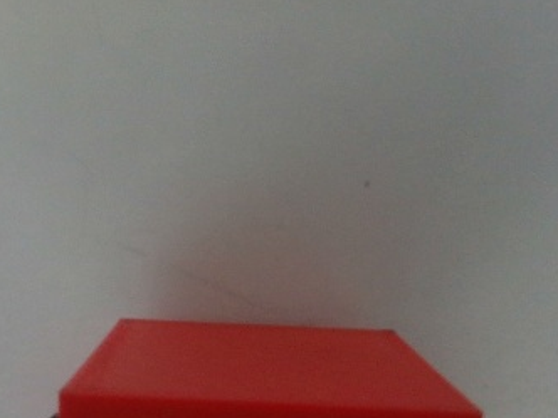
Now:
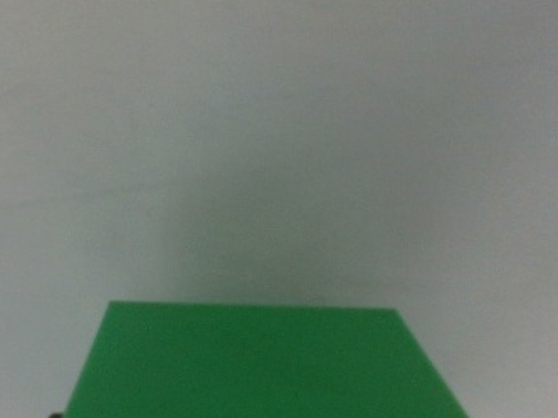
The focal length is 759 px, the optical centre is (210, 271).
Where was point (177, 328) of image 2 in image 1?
moved
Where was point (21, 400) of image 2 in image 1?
out of view
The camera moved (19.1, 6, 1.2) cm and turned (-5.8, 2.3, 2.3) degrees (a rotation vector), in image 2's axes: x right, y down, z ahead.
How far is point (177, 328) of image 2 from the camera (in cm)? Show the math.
Same point in image 1: it moved, so can't triangulate
Depth: about 13.3 cm
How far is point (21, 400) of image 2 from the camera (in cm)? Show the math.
Same point in image 1: out of view, so can't triangulate
Depth: about 16.9 cm
